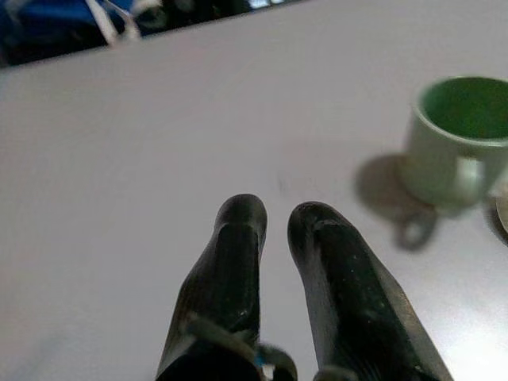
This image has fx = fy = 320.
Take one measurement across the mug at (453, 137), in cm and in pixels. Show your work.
Physical size ≈ 10.9 cm
Opposite edges: (453, 78), (453, 213)
Size in pixels = 213 − 78 = 135 px
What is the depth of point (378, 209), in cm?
27.4
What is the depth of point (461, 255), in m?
0.239
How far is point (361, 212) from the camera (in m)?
0.275
